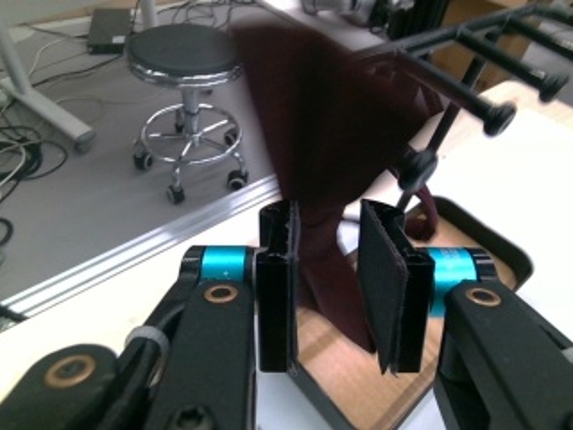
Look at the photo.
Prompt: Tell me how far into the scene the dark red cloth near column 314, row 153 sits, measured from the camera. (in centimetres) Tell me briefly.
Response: Close to 11.7 centimeters.

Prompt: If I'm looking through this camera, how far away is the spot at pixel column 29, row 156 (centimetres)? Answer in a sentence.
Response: I'd estimate 124.1 centimeters.

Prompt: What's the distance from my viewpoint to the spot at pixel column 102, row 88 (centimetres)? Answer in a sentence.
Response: It's about 156.7 centimeters away.

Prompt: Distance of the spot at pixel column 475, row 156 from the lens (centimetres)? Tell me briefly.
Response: 43.1 centimeters, roughly.

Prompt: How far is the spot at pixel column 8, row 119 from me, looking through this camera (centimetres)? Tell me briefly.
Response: About 136.7 centimeters from the camera.

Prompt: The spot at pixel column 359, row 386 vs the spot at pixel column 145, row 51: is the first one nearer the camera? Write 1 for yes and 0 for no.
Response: 1

